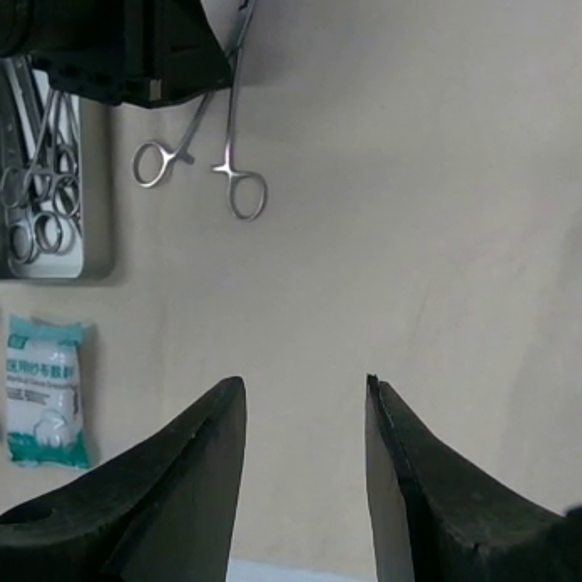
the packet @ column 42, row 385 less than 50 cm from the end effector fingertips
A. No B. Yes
B
